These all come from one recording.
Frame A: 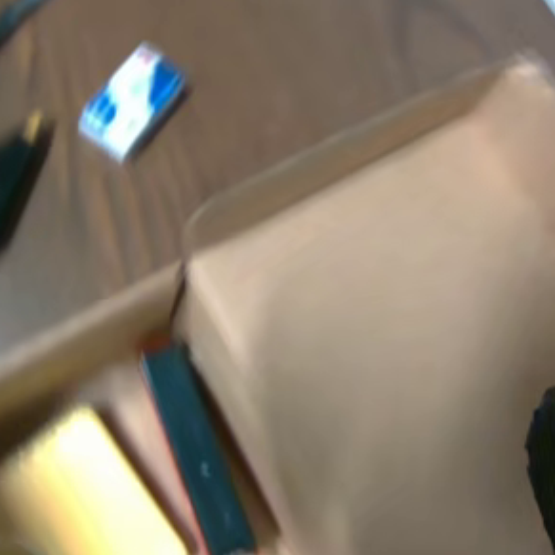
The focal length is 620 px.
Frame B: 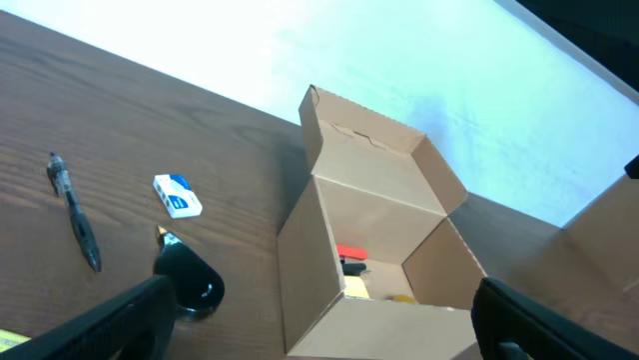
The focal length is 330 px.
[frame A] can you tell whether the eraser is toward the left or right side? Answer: left
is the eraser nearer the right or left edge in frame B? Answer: left
